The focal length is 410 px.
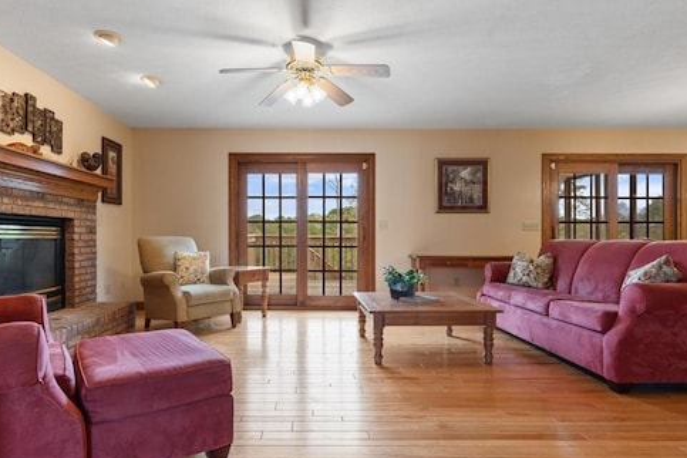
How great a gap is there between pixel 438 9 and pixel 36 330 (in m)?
2.71

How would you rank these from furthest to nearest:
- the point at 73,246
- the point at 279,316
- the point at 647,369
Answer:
the point at 279,316 → the point at 73,246 → the point at 647,369

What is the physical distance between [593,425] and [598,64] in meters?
2.88

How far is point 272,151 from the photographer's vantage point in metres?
5.32

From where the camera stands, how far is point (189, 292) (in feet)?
12.7

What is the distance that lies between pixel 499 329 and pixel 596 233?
2.55m

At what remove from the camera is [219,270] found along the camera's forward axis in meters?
4.41

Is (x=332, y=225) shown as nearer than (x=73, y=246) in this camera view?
No

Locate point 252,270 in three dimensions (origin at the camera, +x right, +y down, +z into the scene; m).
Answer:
(-1.07, 0.49, 4.64)

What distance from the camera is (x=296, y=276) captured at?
5.43 m

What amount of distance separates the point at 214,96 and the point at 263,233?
6.51ft

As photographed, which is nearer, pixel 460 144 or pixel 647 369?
pixel 647 369

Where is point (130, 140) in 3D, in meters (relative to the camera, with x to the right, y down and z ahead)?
(-2.81, -1.16, 5.11)

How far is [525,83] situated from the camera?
3992mm

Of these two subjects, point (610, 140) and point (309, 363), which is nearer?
point (309, 363)

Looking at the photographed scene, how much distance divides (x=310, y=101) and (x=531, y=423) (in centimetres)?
253

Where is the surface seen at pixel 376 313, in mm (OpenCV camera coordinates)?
(231, 633, 3046)

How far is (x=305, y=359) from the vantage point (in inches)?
127

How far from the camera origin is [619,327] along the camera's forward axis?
2709mm

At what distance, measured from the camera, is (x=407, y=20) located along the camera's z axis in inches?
108

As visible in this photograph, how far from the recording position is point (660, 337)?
2.69 metres

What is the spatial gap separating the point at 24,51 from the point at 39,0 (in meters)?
0.88

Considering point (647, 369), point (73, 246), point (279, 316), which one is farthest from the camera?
point (279, 316)
